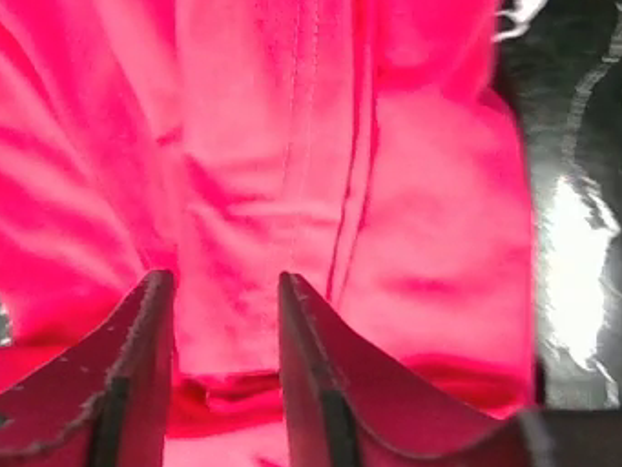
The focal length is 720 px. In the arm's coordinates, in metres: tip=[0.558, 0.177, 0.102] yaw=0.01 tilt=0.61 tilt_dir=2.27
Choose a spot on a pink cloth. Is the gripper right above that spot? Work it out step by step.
Pink cloth: pixel (241, 77)
Where the gripper would land: (330, 164)
Offset right in the picture ≈ -0.028 m
Offset up in the picture ≈ 0.023 m
Picture right, in the arm's axes = (cos(yaw), sin(yaw)) = (cos(0.01), sin(0.01)) = (1.000, 0.010)
Picture up, in the arm's axes = (-sin(yaw), cos(yaw)) = (-0.010, 1.000)
Move = offset right × picture right + offset up × picture up = -0.028 × (1.000, 0.010) + 0.023 × (-0.010, 1.000) = (-0.028, 0.023) m
Target = tip + move = (0.558, 0.177) + (-0.028, 0.023) = (0.530, 0.200) m
Length of the move = √((-0.028)² + 0.023²) = 0.036 m
Lined up (within 0.02 m)? 0.036 ≥ 0.02, so no
